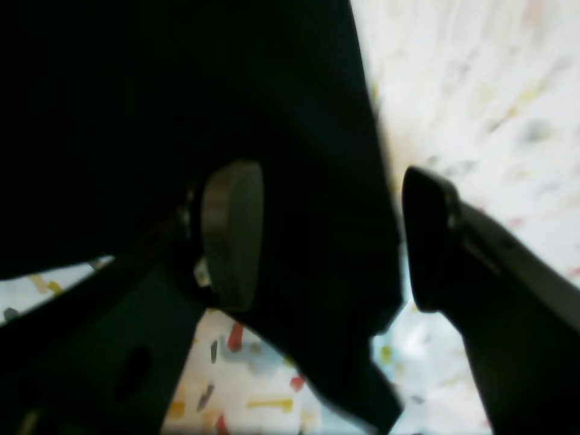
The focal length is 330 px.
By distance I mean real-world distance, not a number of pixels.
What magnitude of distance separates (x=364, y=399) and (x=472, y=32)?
0.231 m

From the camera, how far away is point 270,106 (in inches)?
7.95

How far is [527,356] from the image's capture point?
5.7 centimetres

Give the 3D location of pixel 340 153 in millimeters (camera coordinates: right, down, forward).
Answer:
(31, -39, 197)

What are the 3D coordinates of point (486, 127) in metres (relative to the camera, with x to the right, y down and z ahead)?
(0.116, -0.053, 0.183)

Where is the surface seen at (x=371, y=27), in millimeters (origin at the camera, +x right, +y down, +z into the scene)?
(49, -115, 195)

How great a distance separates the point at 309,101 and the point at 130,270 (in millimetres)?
156

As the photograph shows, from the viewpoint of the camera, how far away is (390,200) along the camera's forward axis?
0.193 metres

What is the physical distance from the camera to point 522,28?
0.587ft

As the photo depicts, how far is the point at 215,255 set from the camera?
87mm

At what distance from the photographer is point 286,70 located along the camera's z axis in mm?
200

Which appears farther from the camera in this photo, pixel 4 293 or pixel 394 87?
pixel 4 293

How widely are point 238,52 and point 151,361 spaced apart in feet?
0.603

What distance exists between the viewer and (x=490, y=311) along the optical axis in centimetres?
6.7

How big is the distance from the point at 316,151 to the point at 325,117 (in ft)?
0.070

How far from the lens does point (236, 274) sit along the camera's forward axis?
92 mm

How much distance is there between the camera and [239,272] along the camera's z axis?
0.094 m

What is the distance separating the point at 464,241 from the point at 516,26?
0.599 ft

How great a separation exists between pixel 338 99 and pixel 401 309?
13.2cm

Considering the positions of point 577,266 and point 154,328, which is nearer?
point 154,328

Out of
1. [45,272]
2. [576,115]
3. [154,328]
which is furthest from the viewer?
[45,272]

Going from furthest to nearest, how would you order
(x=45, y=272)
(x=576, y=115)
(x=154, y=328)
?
(x=45, y=272)
(x=576, y=115)
(x=154, y=328)
